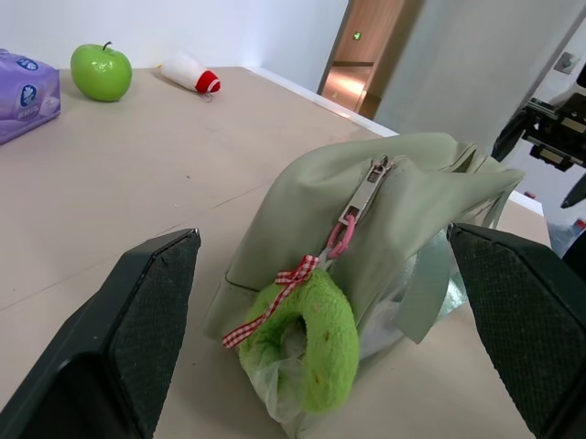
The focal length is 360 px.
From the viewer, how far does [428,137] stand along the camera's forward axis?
0.232 metres

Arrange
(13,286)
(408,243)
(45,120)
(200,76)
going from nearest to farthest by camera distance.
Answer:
(408,243)
(13,286)
(45,120)
(200,76)

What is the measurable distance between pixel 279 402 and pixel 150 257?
0.118 meters

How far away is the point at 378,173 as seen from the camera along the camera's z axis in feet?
0.578

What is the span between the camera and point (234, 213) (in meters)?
0.378

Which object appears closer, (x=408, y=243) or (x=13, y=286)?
(x=408, y=243)

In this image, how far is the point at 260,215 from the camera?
0.179 metres

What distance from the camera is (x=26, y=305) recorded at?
0.225 meters

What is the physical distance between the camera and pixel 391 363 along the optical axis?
27.8cm

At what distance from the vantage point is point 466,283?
9.4 centimetres

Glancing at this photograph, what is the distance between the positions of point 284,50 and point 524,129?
84.8 centimetres

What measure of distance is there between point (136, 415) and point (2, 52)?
0.467 meters

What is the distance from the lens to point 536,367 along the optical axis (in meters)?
0.067

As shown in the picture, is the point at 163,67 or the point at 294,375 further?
the point at 163,67

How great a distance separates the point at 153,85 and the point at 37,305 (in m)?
0.482

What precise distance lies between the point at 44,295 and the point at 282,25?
0.927 metres

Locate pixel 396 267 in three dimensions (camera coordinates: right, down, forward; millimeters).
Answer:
(43, 21, 153)

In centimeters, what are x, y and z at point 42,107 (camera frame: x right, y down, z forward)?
(-27.5, -12.1, 39.0)

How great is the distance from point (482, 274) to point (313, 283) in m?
0.084

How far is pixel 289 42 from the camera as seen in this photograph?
1032mm

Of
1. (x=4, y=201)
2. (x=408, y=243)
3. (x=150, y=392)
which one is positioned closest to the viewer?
(x=150, y=392)

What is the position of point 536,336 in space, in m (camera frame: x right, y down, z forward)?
(0.045, 0.022, 0.067)
